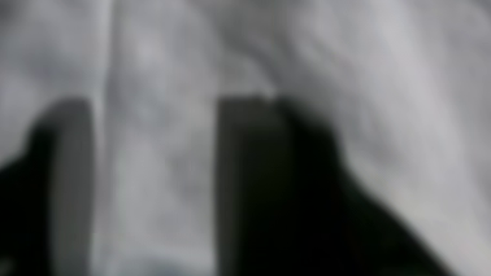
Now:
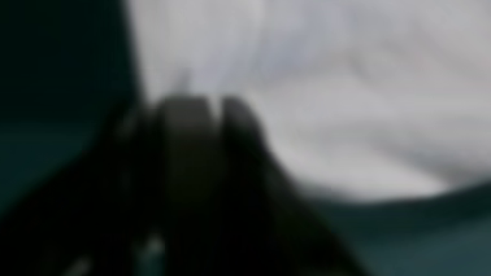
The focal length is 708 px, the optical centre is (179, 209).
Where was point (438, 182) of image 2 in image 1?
out of view
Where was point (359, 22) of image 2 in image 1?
hidden
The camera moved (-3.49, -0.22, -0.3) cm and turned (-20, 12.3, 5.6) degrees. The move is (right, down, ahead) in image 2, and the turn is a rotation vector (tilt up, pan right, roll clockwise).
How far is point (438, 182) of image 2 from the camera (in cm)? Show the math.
In image 1: out of view, so can't triangulate
Depth ~ 18.4 cm
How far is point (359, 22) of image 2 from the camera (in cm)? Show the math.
In image 1: hidden, so can't triangulate
Depth ~ 16.4 cm
